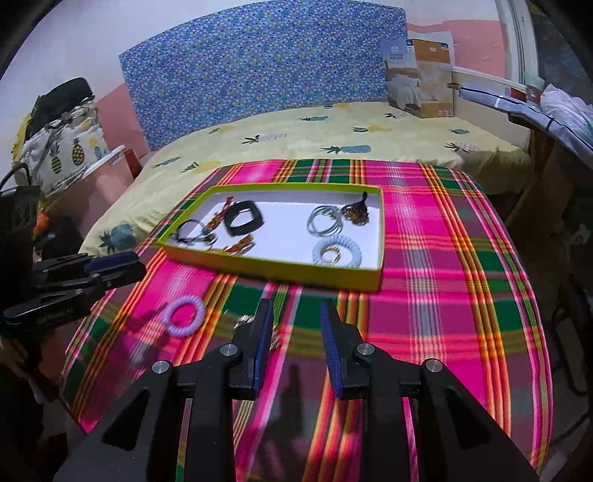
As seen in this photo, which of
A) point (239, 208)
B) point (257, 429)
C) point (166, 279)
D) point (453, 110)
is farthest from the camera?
point (453, 110)

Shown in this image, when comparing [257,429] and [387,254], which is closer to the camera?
[257,429]

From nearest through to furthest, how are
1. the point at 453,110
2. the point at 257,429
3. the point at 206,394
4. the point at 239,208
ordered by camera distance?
the point at 206,394
the point at 257,429
the point at 239,208
the point at 453,110

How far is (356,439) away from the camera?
0.379 ft

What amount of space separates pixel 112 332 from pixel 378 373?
0.30 meters

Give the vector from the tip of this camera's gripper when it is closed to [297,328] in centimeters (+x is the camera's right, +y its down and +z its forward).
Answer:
(0.1, 3.4, 6.7)

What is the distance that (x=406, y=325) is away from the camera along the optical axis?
0.586 ft

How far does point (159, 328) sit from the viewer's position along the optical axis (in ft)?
0.69

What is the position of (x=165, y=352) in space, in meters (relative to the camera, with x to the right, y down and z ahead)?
(-0.131, 0.105, 0.187)

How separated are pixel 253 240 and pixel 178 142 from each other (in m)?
1.30

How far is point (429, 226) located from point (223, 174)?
42.6 centimetres

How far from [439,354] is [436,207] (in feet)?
0.74

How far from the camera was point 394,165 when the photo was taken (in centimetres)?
40.1

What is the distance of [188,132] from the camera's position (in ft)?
4.15

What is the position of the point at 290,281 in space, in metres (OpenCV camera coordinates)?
(-0.005, 0.034, 0.236)

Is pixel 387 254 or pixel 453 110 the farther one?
pixel 453 110

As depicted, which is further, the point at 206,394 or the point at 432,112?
the point at 432,112

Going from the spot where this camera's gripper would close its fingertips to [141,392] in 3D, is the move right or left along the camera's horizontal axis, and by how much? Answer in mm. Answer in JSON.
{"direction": "left", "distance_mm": 50}

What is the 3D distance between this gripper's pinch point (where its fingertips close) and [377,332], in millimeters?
93

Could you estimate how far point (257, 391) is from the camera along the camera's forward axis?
6.5 centimetres

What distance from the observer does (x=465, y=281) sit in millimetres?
193

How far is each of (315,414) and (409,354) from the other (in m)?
0.09

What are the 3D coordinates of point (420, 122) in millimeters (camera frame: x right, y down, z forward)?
(670, -680, 953)

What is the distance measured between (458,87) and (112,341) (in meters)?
0.91

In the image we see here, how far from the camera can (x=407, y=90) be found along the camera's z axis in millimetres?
1024

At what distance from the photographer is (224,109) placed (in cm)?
121.9

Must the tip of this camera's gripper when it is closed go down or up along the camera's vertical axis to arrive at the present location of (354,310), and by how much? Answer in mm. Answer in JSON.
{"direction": "down", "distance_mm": 20}
